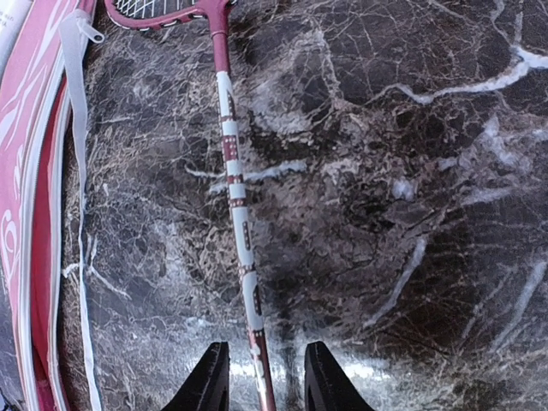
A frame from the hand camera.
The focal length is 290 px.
viewer distance to the surface at (103, 169) (centimeters): 17.0
the surface at (330, 245) distance from lens (centimeters): 11.2
nearer to lens (the surface at (51, 174) / the surface at (439, 243)): surface at (439, 243)
